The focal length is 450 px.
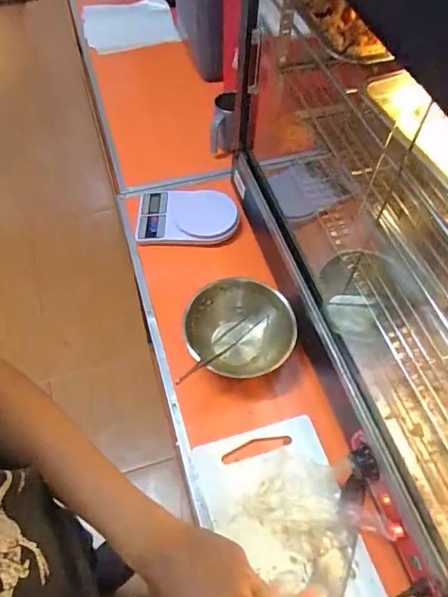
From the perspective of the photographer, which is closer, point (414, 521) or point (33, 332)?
point (414, 521)

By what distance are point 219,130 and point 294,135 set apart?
0.211m

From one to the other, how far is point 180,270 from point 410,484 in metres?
0.610

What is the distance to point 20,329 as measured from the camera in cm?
181.7

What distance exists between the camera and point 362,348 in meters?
0.779

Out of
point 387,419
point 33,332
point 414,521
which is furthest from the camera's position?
point 33,332

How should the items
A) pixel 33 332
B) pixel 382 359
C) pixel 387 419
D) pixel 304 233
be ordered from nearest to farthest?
pixel 387 419
pixel 382 359
pixel 304 233
pixel 33 332

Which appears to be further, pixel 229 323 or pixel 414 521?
pixel 229 323

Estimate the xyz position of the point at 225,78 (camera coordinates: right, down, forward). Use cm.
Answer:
(0.6, -66.1, 139.3)

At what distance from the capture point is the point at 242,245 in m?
0.983

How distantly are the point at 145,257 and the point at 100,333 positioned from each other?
0.796 meters

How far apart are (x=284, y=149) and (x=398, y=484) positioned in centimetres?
73.5

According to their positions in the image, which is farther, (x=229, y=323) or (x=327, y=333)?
(x=229, y=323)

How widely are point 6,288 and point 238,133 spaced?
4.370 feet

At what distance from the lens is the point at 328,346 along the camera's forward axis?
70.0cm

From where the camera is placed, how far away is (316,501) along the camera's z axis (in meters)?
0.681

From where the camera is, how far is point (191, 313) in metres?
0.846

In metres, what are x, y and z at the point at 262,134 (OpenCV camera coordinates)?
(0.088, -0.375, 1.058)

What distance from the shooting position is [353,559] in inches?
25.87

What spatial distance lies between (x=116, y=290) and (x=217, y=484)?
4.122 ft

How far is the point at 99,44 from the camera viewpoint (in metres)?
1.861

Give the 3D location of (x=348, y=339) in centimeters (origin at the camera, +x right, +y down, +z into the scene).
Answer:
(22.1, 7.6, 80.8)

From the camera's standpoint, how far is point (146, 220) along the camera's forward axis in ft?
3.310
